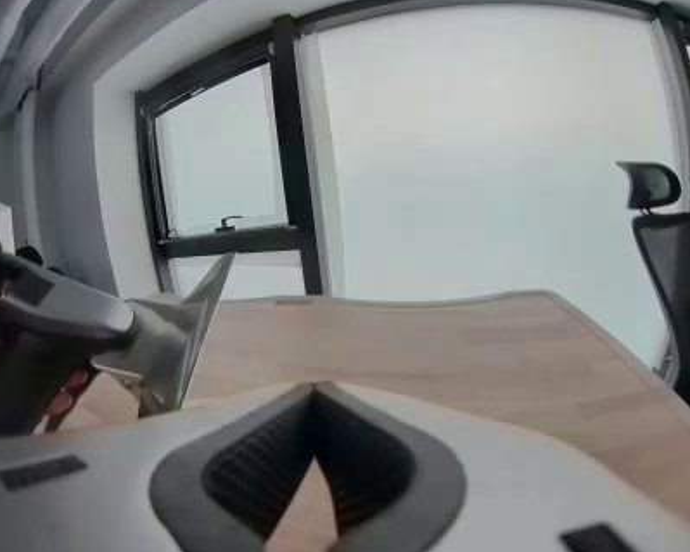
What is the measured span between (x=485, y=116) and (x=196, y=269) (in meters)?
1.472

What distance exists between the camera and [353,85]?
86.5 cm

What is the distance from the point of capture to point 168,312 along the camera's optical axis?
14.7 centimetres

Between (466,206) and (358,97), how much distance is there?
58.1cm

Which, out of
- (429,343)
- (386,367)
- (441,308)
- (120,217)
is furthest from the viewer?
(120,217)

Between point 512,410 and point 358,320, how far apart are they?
0.354m

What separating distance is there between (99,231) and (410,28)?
1.629m

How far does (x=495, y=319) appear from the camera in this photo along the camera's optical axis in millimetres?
515

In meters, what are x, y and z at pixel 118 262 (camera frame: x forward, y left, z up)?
(0.972, 1.073, 0.046)

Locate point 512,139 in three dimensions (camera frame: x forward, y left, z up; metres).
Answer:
(0.809, -0.626, 0.480)

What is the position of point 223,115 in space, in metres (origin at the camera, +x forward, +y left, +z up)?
(0.982, 0.544, 0.738)

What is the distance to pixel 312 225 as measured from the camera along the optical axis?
0.949 meters

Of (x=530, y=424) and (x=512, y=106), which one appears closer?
(x=530, y=424)

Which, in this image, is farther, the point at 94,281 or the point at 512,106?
the point at 94,281

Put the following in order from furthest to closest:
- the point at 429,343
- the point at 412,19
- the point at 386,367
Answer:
the point at 412,19 → the point at 429,343 → the point at 386,367

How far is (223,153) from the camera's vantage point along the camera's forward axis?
104.4 centimetres

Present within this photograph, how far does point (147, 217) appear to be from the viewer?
1.114 metres

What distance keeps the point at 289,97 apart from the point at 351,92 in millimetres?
245

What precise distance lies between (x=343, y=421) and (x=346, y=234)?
978 mm

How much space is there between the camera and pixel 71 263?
3.490ft

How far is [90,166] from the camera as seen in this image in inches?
32.66

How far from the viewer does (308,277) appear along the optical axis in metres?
1.010

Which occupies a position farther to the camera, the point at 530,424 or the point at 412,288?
the point at 412,288
